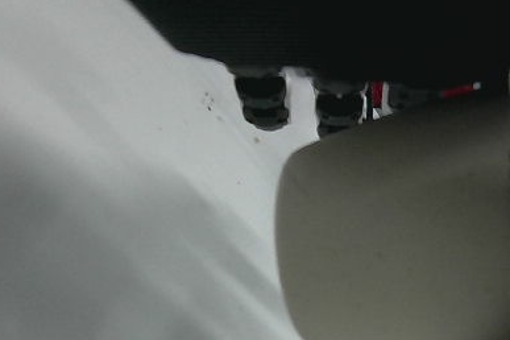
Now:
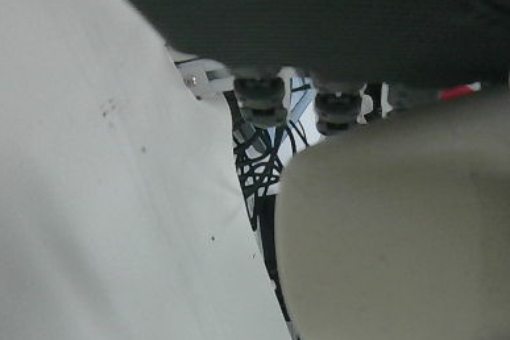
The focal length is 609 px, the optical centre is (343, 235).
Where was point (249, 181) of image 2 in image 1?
hidden
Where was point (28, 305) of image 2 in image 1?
[249, 336]
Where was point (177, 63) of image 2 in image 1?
hidden
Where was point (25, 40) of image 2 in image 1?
[103, 39]
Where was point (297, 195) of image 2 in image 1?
moved
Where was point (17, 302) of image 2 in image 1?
[239, 336]
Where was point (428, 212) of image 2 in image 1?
moved
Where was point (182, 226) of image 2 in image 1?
hidden
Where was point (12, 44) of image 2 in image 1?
[94, 45]
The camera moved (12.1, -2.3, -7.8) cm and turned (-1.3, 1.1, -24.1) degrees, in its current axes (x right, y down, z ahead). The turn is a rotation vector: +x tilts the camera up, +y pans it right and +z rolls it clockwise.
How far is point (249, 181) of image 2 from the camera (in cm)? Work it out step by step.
Match in image 1: hidden, so can't triangulate
Estimated depth ≈ 64.0 cm
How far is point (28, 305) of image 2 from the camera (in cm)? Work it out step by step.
Match in image 1: (249, 336)
Lens distortion: small
Corrected for the turn = (249, 336) rotated by (1.3, -1.1, 24.1) degrees = (207, 273)
Disparity in x = 207 − 28 = 179 px
Pixels from centre = 207 − 343 = -136 px
Depth = (focal length × move right − pixels from centre × move ahead) / disparity = (609 × 12.1 − (-136) × (-7.8)) / 179 = (7368.9 − 1060.8) / 179 = 6308.1 / 179 = 35.2 cm
